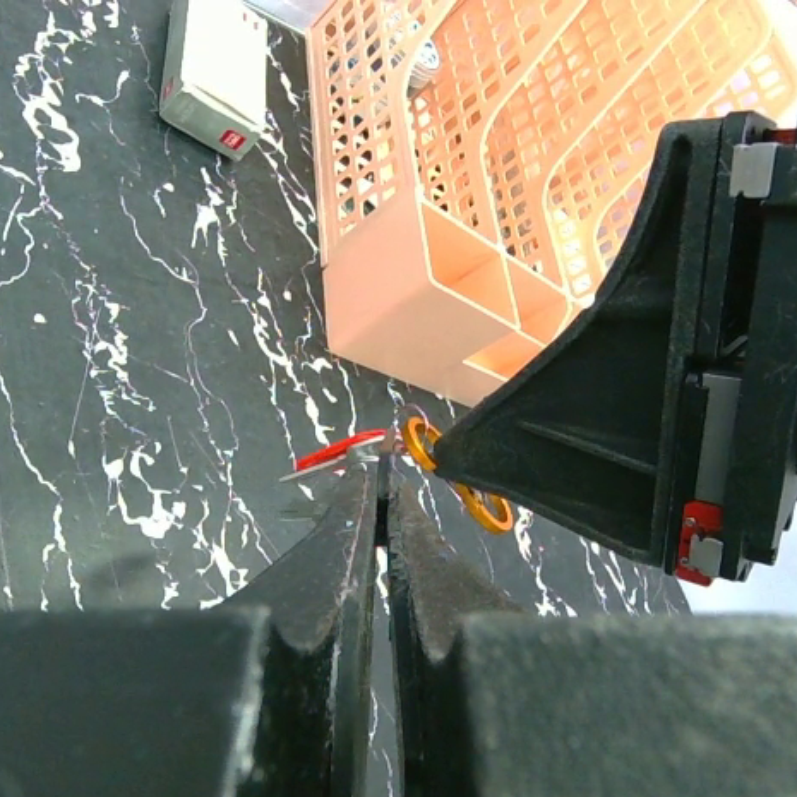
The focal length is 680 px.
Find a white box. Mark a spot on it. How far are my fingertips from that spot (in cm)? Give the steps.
Where the fingertips would meet: pixel (380, 501), depth ≈ 14.9 cm
White box: pixel (216, 55), depth ≈ 40.1 cm
Forward = object depth - fingertip depth = 40.1 - 14.9 = 25.2 cm
Right of the fingertips ≈ -10.2 cm
Down from the fingertips ≈ -23.6 cm
Straight-line distance = sqrt(forward^2 + right^2 + down^2) = sqrt(25.2^2 + (-10.2)^2 + (-23.6)^2) = 36.0 cm
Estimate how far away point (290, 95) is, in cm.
50.7
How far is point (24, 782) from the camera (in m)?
0.029
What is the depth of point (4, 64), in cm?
33.2
